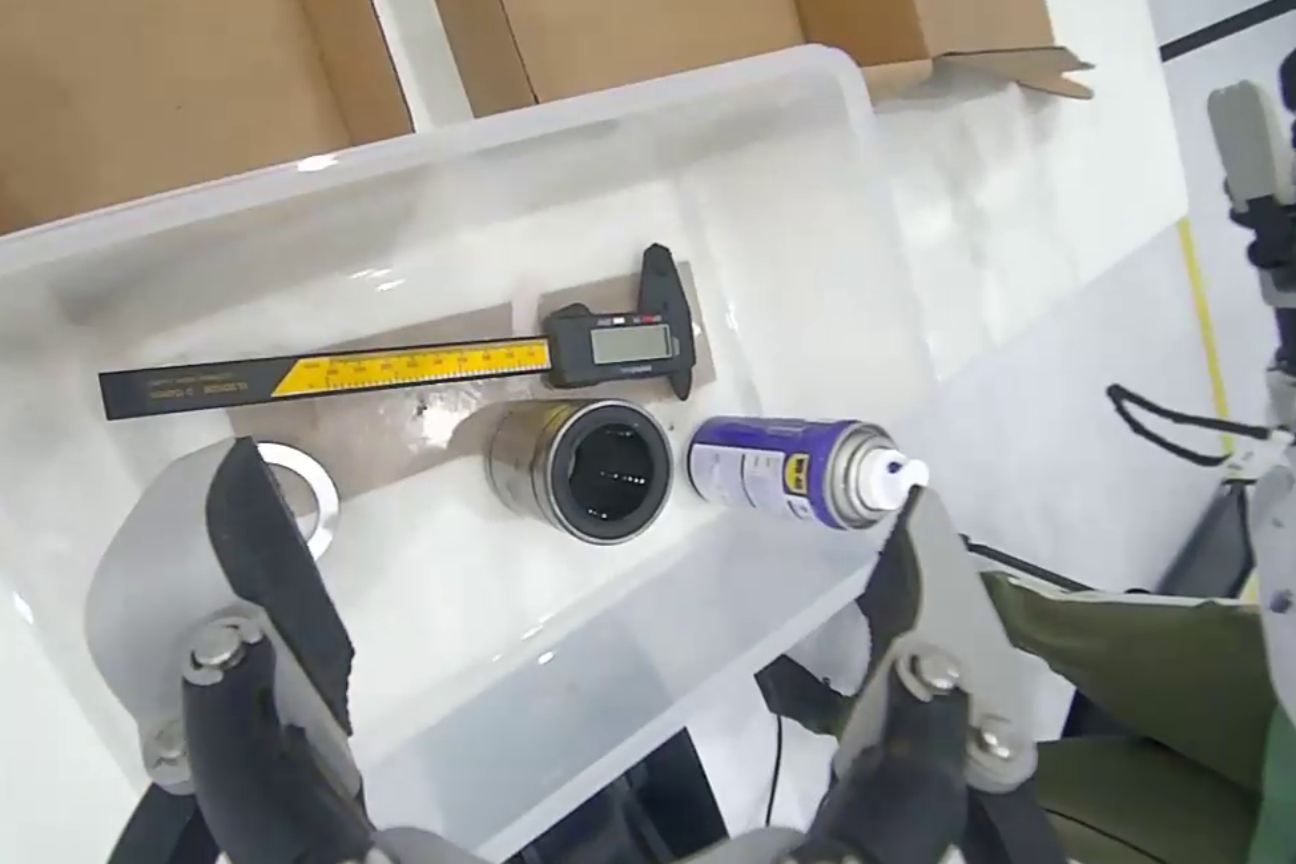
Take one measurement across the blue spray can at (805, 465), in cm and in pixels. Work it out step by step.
Actual span ~ 4.0 cm
Edge pixels: (804, 521), (807, 421)
Span in pixels = sqrt((807 - 804)**2 + (521 - 421)**2) = 100 px
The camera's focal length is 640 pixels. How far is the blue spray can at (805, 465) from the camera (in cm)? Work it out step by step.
Depth = focal length * actual span / span in pixels = 640 * 4.0 / 100 = 25.6 cm
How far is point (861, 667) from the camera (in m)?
1.41
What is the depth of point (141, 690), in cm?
8.9
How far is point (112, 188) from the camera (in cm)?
20.8
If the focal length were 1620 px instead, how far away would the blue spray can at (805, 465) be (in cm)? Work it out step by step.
Depth = focal length * actual span / span in pixels = 1620 * 4.0 / 100 = 64.8 cm
